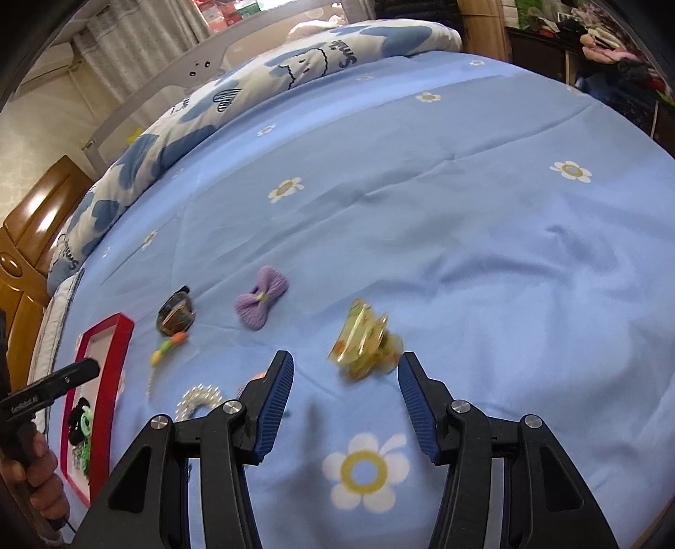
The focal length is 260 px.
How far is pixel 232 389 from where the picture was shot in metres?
0.174

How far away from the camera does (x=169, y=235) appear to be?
36.6 cm

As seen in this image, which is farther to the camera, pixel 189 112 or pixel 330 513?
pixel 189 112

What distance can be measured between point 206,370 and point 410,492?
180mm

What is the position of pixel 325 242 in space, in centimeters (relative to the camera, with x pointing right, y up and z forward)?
(-1.6, 4.2, 22.4)

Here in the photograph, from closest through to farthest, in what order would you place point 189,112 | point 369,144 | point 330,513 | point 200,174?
point 330,513 < point 369,144 < point 200,174 < point 189,112

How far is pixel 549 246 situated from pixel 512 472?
0.158 m

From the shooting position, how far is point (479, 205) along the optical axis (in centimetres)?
18.8

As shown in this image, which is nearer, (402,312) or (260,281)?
(402,312)

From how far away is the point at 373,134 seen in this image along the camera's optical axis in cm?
31.4

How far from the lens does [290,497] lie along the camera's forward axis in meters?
0.115

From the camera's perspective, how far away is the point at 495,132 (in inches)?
9.46

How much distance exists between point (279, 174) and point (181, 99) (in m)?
1.399

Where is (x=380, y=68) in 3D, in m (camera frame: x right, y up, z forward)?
(0.111, 0.659, 0.557)

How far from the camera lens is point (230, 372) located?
7.24 inches

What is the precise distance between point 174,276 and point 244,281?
141mm

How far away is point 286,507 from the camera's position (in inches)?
4.37
